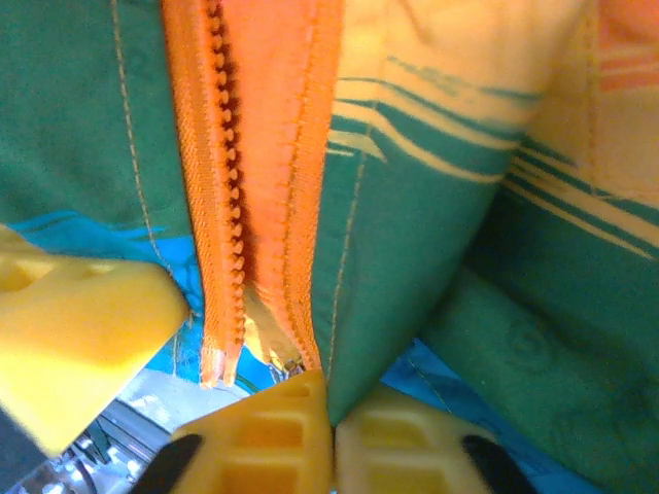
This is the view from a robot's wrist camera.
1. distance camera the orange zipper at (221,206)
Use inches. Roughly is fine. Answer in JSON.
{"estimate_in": 3}
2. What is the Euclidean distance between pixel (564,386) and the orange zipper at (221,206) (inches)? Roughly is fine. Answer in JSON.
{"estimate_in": 3}
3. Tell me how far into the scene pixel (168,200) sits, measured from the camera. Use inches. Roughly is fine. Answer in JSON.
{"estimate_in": 3}
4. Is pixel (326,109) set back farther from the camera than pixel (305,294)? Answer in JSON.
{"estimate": false}
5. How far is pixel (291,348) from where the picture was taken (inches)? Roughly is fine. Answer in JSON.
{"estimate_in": 4}
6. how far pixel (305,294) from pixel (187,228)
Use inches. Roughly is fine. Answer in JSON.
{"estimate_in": 1}
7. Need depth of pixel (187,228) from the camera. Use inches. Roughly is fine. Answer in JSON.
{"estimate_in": 3}
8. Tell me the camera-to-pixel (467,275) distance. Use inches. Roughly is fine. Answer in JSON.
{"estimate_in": 3}
